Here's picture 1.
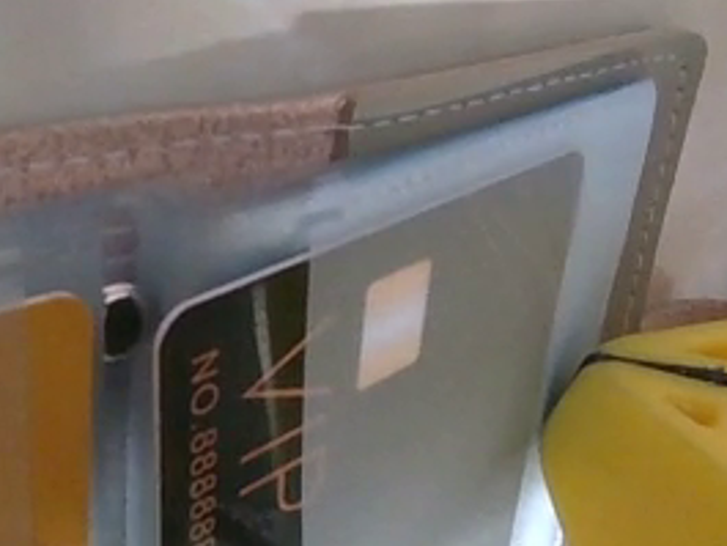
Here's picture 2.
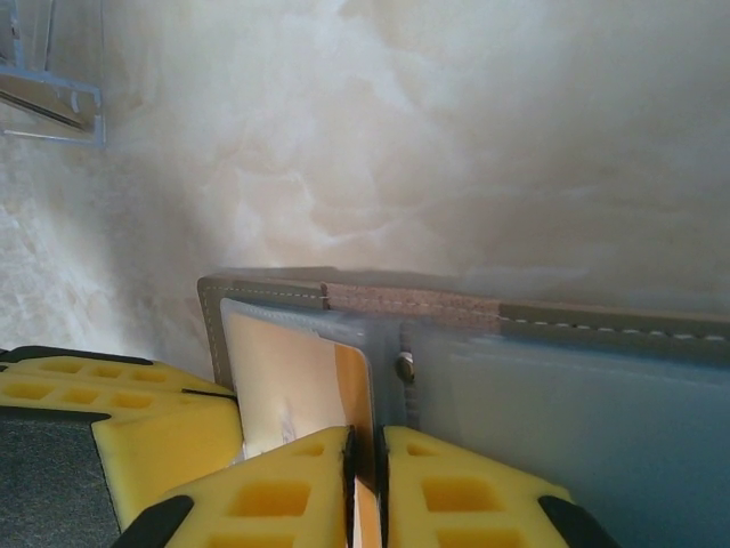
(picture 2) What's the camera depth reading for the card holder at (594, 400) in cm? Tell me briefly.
Roughly 6.6 centimeters.
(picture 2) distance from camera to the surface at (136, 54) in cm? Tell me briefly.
13.7 centimeters or so.
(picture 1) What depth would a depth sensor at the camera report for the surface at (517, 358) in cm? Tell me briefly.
About 11.9 centimeters.
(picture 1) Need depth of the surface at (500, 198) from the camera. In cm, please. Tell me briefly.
That's 10.7 centimeters.
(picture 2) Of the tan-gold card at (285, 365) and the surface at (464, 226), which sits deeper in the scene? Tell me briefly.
Looks like the tan-gold card at (285, 365).
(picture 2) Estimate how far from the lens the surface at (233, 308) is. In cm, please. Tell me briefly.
12.7 centimeters from the camera.
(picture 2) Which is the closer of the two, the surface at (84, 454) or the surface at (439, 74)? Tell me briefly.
The surface at (439, 74) is closer to the camera.
